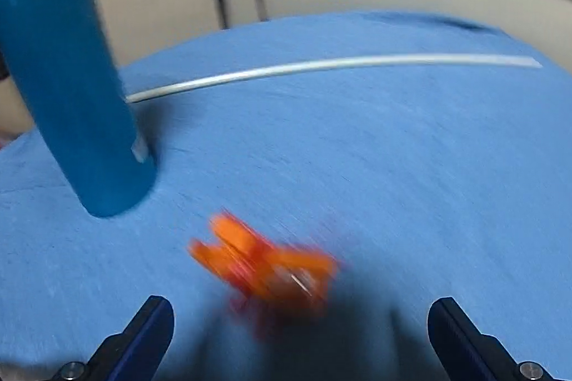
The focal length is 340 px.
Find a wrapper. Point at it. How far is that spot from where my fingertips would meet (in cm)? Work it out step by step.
Where the fingertips would meet: at (300, 296), depth ≈ 12.9 cm
Wrapper: at (269, 268), depth ≈ 16.0 cm
Ahead = object depth - fingertip depth = 16.0 - 12.9 = 3.1 cm
Right of the fingertips ≈ -1.4 cm
Down from the fingertips ≈ -0.5 cm
Total distance = sqrt(ahead^2 + right^2 + down^2) = sqrt(3.1^2 + (-1.4)^2 + (-0.5)^2) = 3.4 cm
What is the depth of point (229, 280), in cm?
17.5
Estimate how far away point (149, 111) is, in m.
0.285
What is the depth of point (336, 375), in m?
0.142
